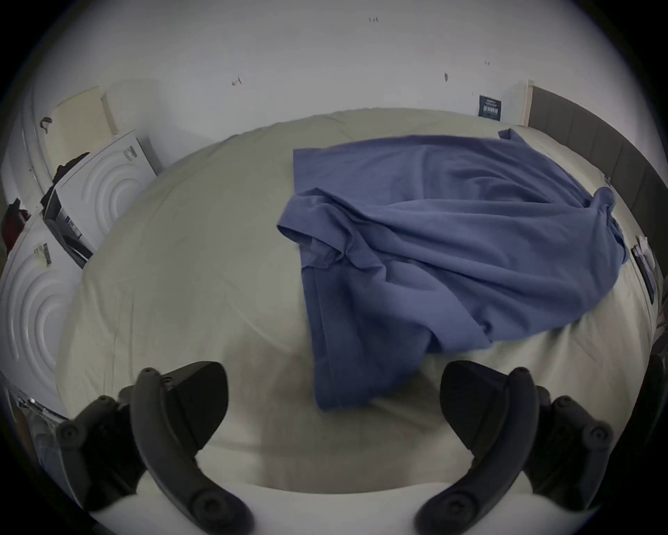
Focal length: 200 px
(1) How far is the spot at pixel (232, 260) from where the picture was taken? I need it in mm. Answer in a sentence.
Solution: The distance between the lens and the spot at pixel (232, 260) is 174mm.
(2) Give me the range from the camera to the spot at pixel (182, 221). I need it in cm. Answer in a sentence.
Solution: The spot at pixel (182, 221) is at a depth of 25.0cm.
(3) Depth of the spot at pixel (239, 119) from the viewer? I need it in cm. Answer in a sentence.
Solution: The spot at pixel (239, 119) appears at a camera distance of 70.5cm.
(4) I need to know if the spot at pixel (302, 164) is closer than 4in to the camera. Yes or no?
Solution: no
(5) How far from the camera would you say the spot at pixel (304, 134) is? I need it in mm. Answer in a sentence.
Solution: From where the picture was taken, the spot at pixel (304, 134) is about 419mm away.
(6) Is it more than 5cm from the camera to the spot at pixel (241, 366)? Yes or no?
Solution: yes
